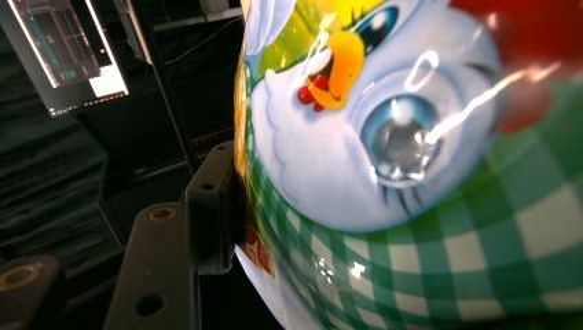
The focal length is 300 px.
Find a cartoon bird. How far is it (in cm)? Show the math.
Pixel: (369, 153)
Opposite edges: (278, 192), (488, 34)
Size in the image = √((488 − 278)² + (192 − 34)²) = 263 px
True size ≈ 5.2 cm
Depth = focal length × true size ÷ size in the image = 300 × 5.2 ÷ 263 = 5.9 cm
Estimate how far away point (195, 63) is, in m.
1.835
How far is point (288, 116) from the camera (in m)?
0.071
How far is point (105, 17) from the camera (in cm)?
144.1
